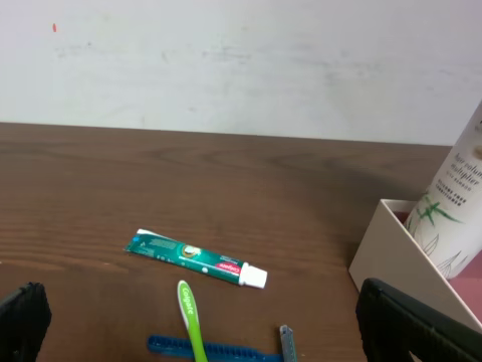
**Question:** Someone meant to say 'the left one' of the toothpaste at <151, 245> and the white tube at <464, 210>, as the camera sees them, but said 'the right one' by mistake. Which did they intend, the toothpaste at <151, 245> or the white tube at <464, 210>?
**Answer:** the toothpaste

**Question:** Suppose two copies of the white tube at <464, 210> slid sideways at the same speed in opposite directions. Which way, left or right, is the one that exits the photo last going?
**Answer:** left

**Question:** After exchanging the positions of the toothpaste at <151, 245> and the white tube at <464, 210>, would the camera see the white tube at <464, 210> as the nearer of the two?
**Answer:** no

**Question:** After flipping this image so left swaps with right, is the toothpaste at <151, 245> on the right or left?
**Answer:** right

